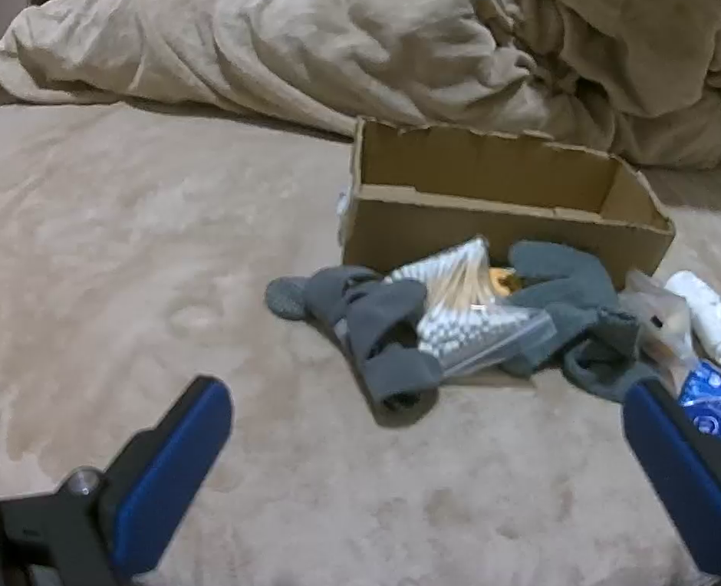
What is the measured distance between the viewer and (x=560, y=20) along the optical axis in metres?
0.43

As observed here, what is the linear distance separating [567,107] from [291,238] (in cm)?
37.2

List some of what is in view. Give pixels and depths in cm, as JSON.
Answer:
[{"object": "blue tissue pack", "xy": [716, 404], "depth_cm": 24.4}, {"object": "open cardboard box", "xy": [508, 216], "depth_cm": 29.5}, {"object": "white rolled sock", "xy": [716, 320], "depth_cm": 28.8}, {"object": "bunched tan duvet", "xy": [428, 24], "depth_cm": 42.4}]

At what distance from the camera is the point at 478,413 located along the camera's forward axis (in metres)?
0.27

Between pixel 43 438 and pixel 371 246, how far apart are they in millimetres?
251

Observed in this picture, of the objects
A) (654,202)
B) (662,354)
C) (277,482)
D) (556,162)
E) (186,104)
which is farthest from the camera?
(186,104)

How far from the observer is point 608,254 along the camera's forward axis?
0.32 m

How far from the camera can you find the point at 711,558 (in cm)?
5.8

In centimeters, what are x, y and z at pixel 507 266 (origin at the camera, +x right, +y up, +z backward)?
(10.5, 1.8, -32.7)

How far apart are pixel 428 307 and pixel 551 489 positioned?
0.13 metres

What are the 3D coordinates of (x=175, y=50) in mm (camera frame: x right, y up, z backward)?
(-238, 288, -493)

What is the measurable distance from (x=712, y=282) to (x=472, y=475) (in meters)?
0.32

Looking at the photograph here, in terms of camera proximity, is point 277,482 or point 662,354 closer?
point 277,482

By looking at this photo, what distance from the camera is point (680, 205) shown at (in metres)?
0.47

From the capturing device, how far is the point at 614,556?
0.667ft

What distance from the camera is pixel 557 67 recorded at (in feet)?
1.60

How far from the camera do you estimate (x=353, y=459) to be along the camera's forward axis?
0.24m

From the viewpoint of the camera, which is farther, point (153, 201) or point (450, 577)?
point (153, 201)
